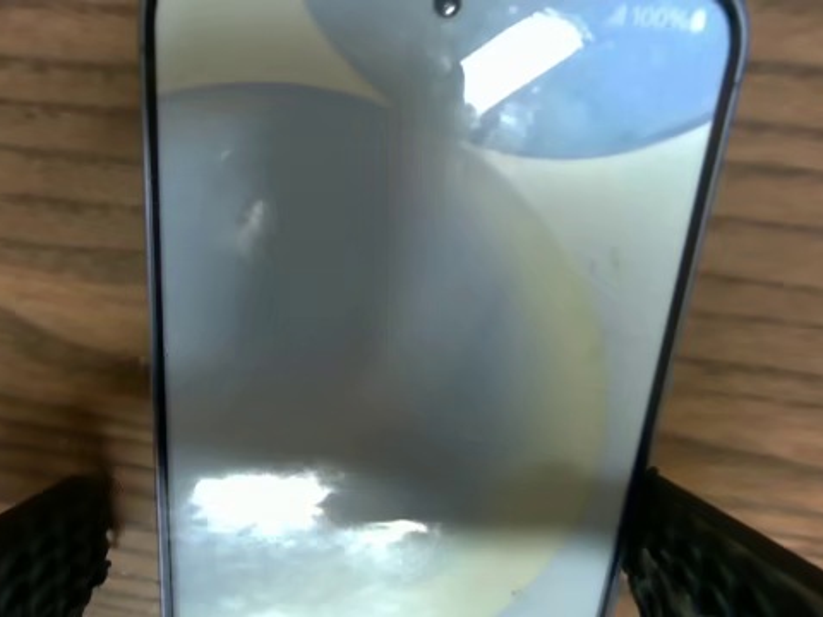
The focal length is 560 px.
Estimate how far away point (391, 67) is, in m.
0.07
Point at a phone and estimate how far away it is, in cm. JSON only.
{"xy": [434, 161], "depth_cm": 7.9}
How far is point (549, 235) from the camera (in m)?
0.08
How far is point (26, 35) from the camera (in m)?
0.08
